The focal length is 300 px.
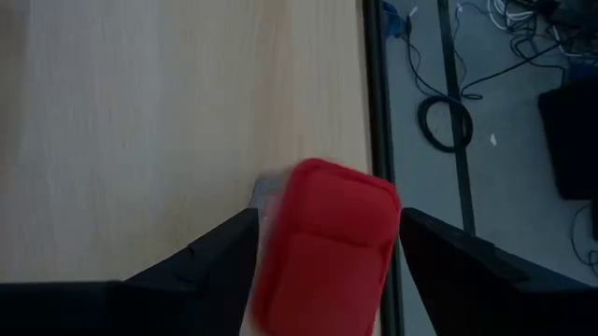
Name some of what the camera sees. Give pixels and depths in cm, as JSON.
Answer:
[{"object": "red box", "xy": [327, 247], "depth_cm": 8.9}]

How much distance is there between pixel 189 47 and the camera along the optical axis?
180 millimetres

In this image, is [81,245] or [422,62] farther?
[422,62]

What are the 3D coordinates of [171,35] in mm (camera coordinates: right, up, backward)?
(-77, 78, -178)

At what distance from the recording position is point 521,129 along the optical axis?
5.190 feet

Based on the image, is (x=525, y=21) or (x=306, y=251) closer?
(x=306, y=251)

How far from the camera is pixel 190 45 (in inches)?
7.11

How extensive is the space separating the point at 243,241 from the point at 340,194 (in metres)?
0.03

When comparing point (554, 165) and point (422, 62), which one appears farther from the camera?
point (554, 165)

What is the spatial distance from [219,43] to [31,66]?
97 mm

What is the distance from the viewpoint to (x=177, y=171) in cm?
16.9

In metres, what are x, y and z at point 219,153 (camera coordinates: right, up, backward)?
(-0.049, 0.009, -0.178)

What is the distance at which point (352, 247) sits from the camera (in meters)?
0.09

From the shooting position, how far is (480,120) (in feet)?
4.92

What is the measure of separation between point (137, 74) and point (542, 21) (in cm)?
234.9

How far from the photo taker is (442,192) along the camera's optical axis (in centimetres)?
136.8

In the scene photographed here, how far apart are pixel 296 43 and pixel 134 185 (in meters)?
0.13

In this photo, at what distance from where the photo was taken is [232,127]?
0.18 m
